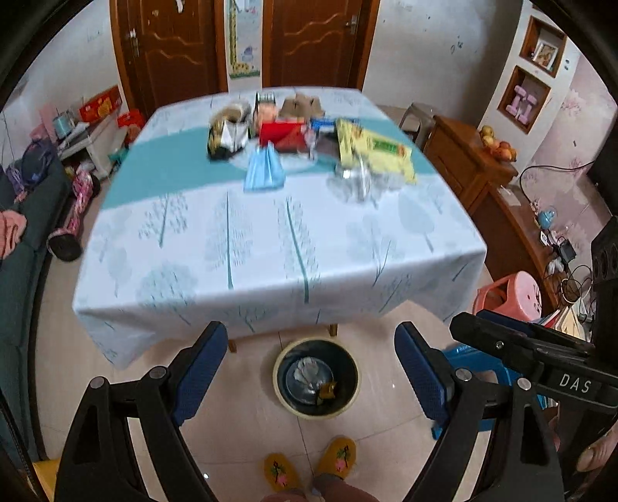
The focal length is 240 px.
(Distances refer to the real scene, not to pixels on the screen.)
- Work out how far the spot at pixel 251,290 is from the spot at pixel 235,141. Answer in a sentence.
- It's about 278 mm.
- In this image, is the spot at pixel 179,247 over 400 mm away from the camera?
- No
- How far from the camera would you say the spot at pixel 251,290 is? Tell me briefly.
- 261 mm from the camera.
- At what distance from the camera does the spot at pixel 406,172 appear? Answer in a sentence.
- Its depth is about 387 mm.
